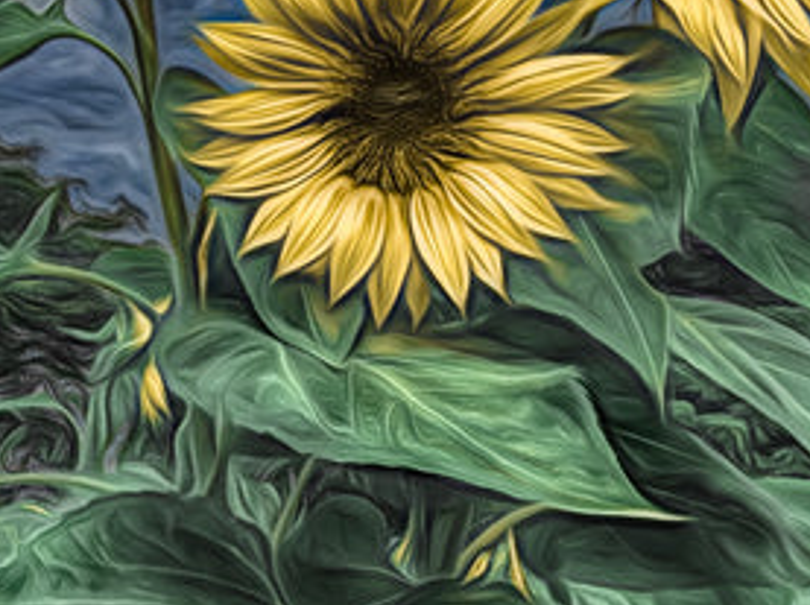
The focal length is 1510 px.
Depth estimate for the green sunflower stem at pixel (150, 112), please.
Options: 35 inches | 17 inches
17 inches
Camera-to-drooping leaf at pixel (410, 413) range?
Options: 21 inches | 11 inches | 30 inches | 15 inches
15 inches
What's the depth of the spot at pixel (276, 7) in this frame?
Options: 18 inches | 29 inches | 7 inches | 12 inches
18 inches
